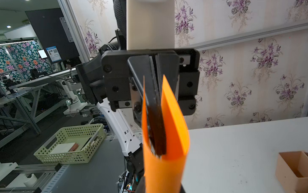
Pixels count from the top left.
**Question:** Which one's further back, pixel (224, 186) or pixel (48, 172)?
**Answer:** Pixel (48, 172).

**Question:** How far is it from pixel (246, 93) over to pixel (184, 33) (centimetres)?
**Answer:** Roughly 41.1cm.

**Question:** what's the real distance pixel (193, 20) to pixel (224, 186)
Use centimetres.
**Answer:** Roughly 60.2cm.

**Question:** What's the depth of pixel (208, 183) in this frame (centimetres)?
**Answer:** Roughly 48.4cm.

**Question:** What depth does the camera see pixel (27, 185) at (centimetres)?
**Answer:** Roughly 65.4cm.

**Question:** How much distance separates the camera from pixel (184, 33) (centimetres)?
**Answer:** Roughly 63.5cm.

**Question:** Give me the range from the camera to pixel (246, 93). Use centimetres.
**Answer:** Roughly 70.2cm.

